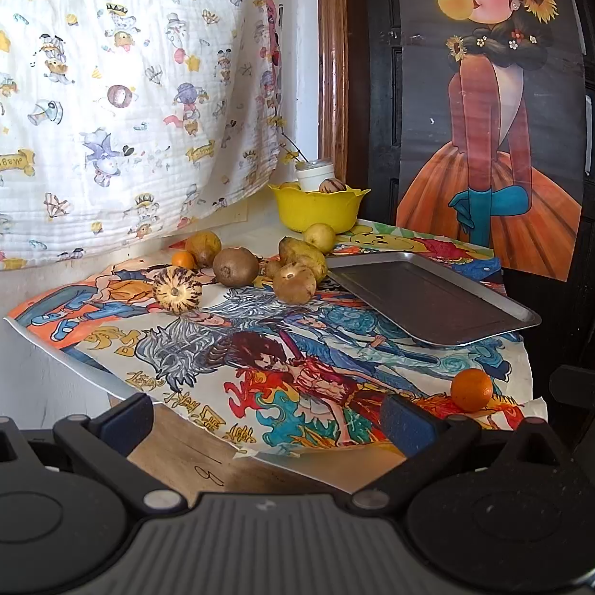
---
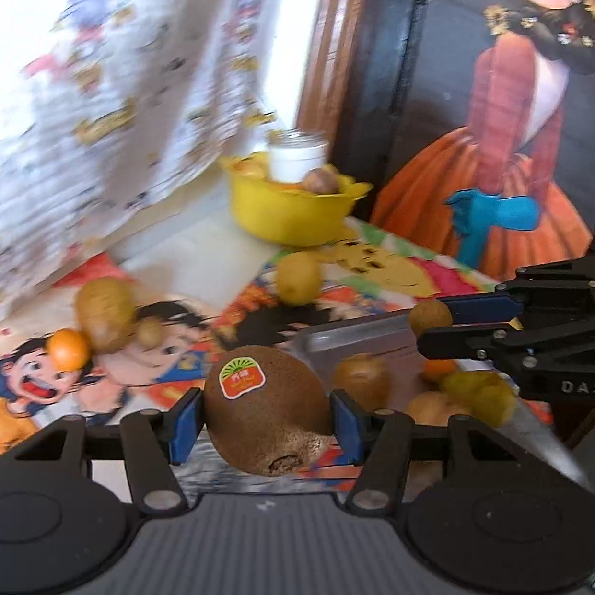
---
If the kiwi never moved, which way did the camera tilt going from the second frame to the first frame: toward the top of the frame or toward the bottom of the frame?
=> Toward the bottom of the frame
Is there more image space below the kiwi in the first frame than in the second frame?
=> Yes
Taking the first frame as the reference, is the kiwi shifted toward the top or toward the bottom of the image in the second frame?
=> Toward the bottom
